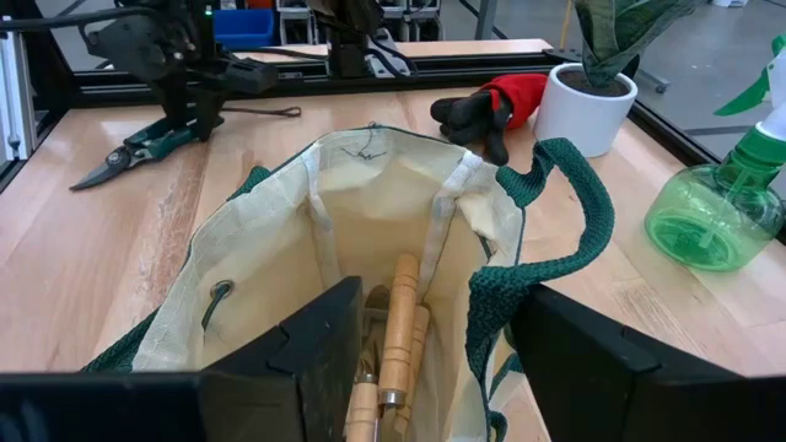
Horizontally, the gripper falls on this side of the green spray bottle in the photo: left
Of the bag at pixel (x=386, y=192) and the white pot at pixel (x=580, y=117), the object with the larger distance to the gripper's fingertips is the white pot.
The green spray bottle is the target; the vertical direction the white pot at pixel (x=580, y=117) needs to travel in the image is down.
